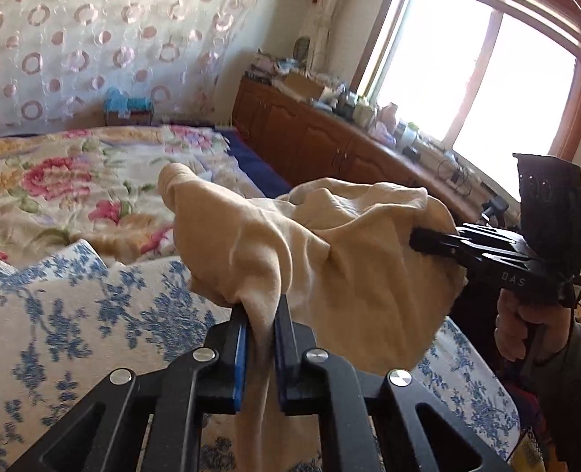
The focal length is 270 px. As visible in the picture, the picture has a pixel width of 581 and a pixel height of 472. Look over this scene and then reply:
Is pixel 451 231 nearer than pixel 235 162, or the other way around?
pixel 451 231

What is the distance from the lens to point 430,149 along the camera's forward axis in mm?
1396

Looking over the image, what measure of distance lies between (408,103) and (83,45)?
211.8cm

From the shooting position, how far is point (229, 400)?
0.06m

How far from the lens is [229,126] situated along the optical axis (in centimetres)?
206.9

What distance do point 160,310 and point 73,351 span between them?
82mm

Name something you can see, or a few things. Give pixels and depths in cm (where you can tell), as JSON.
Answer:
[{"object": "pink floral blanket", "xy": [61, 188], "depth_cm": 58.6}, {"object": "small cream garment", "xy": [330, 240]}, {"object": "blue-flowered cloth", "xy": [48, 337], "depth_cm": 12.9}, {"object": "wooden cabinet", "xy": [312, 139], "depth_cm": 154.9}]

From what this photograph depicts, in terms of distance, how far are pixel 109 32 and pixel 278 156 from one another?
1.43 m

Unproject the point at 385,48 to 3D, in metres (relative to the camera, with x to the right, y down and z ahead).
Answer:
(0.713, -1.324, 1.518)

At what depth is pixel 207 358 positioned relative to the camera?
7.1 centimetres

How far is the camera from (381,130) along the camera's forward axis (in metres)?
1.40

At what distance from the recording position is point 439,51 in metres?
1.29

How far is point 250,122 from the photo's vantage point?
1.91m

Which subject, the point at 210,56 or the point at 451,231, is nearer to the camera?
the point at 451,231

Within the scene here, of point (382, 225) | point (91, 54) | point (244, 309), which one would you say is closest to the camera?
point (244, 309)

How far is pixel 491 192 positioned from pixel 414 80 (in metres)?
0.91

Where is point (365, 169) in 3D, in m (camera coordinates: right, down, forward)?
(0.395, -0.344, 1.359)

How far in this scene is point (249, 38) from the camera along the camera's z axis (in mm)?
1644
